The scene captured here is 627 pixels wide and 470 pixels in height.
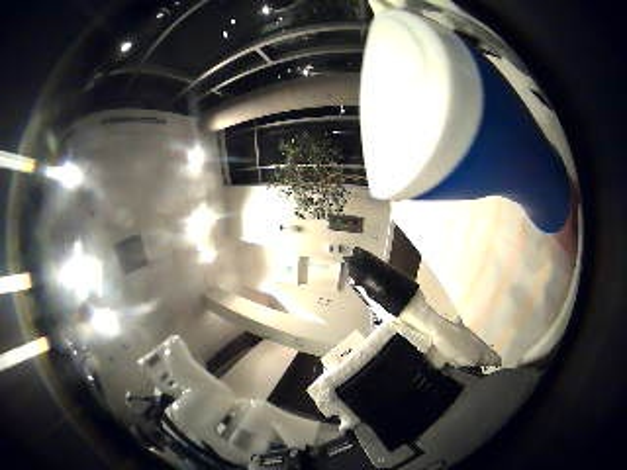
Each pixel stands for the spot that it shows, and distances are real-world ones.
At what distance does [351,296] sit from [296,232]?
2048 mm

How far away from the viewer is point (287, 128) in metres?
2.847

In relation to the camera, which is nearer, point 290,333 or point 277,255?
point 290,333

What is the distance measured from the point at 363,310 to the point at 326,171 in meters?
3.219

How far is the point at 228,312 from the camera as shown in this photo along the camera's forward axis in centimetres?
303.8

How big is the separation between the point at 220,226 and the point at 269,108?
9.777 feet

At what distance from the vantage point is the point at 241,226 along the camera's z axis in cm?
367.8

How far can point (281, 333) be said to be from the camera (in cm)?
268.3

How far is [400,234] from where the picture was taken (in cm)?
251.7

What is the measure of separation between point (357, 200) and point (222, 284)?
410.1 cm

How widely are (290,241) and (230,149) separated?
114.71 inches

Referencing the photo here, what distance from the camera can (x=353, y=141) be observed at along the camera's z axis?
2647mm

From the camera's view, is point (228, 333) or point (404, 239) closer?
point (404, 239)

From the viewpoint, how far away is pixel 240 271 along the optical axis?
409.0cm

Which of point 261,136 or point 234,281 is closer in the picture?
point 261,136

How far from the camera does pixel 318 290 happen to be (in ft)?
11.736

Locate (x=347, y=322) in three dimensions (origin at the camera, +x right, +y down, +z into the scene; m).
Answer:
(0.878, 2.234, 3.276)

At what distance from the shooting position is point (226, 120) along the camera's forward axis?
7.269ft

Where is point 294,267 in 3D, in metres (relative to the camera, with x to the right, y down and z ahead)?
(-0.418, 0.862, 3.536)

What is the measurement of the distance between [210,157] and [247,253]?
105.17 inches

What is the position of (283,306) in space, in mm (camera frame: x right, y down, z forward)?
(-827, 2133, 3935)
